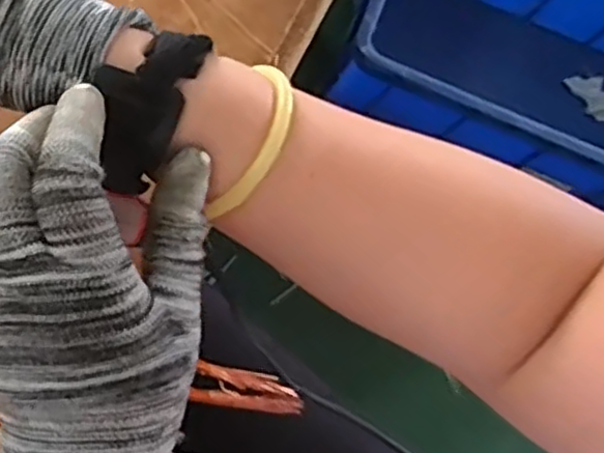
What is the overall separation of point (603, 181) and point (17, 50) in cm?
105.2

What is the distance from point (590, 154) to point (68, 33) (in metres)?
0.963

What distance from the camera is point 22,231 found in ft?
0.724

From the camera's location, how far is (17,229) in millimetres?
220

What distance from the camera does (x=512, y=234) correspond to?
32.2 cm

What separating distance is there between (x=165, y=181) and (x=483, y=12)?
1.264 m

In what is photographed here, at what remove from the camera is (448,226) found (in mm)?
317

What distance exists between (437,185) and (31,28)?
0.170 metres

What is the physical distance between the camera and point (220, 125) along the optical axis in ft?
0.917

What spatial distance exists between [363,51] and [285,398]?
751 mm

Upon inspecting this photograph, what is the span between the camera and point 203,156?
0.902 ft

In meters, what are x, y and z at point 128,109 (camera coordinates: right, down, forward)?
(-0.063, -0.043, 0.262)

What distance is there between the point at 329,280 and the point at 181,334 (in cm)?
9.5

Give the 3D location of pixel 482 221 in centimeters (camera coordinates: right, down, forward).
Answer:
(6.5, -0.3, 32.0)

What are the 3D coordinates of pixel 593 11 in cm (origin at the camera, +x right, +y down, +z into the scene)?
(45.5, -36.1, 138.6)

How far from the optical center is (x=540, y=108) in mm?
1425

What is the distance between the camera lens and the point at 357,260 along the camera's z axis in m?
0.323

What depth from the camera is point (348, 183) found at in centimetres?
30.4
